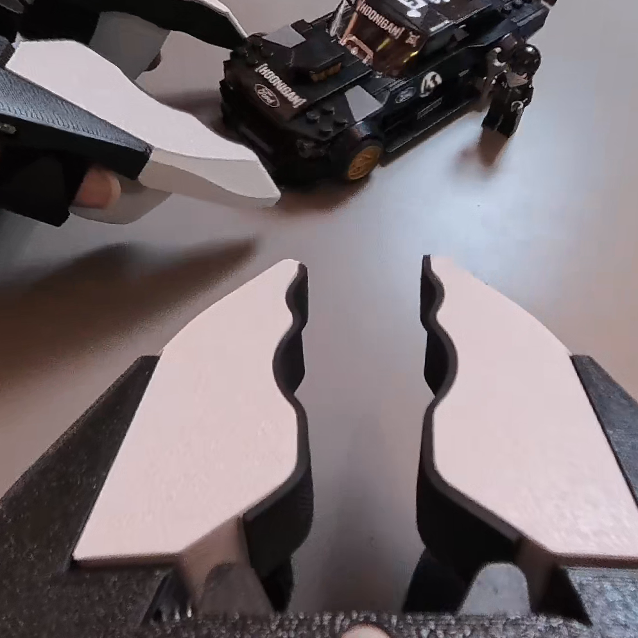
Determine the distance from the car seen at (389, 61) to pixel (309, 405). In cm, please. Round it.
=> About 15 cm apart.
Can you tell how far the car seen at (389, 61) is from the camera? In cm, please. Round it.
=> The camera is 22 cm from the car seen at (389, 61).
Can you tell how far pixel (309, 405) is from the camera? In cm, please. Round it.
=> 19 cm, roughly.
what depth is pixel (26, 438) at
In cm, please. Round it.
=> About 18 cm.
